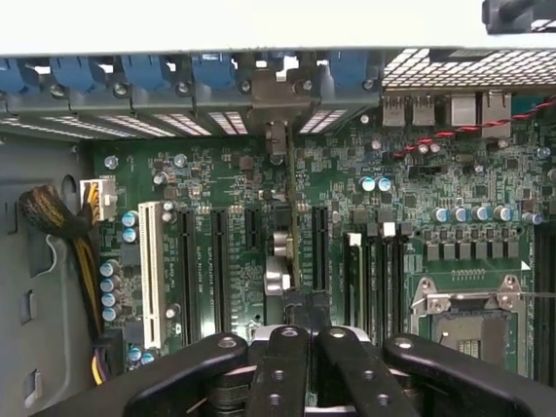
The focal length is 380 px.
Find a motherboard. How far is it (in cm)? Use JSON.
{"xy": [417, 239], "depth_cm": 24.1}
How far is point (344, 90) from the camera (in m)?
0.127
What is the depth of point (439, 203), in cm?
24.1
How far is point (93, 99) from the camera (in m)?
0.124
